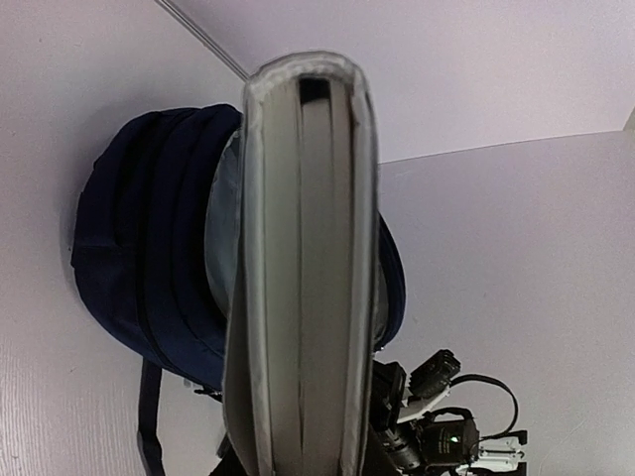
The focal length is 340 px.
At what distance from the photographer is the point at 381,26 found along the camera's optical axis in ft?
1.68

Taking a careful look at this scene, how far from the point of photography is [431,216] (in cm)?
93.4

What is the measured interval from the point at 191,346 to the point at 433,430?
11.24 inches

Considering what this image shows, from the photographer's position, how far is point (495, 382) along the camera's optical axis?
73.3cm

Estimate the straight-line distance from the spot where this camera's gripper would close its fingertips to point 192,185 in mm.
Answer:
187

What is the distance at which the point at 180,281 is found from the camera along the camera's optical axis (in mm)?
225

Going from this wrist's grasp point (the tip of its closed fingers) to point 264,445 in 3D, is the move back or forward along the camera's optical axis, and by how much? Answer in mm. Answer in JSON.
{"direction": "back", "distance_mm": 29}

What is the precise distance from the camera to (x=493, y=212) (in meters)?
0.85

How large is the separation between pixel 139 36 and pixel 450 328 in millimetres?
929

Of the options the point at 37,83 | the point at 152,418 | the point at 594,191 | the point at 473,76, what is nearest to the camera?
the point at 37,83

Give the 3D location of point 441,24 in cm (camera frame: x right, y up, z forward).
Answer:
(23.4, 36.8, 49.1)

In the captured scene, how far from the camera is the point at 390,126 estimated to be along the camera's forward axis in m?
0.83

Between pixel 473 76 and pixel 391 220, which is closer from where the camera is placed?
pixel 473 76

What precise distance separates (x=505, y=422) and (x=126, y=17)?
114.9 centimetres

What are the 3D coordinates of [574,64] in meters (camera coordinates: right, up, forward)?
(0.580, 0.364, 0.514)

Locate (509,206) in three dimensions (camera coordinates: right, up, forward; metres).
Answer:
(0.563, 0.071, 0.834)

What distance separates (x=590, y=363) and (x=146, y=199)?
1013 millimetres

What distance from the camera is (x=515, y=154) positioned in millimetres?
857

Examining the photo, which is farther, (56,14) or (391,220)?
(391,220)

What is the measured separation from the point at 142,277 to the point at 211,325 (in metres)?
0.07

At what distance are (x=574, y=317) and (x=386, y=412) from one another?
713mm

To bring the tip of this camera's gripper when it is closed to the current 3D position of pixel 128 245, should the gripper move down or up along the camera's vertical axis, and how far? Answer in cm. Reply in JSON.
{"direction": "up", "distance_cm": 4.1}

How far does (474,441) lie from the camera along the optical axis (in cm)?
31.6

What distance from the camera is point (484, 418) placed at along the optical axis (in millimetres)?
716

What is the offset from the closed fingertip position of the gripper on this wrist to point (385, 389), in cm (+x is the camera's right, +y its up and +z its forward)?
(8.2, -11.7, 23.6)

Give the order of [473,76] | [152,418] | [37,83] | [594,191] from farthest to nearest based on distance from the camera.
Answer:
1. [594,191]
2. [473,76]
3. [152,418]
4. [37,83]
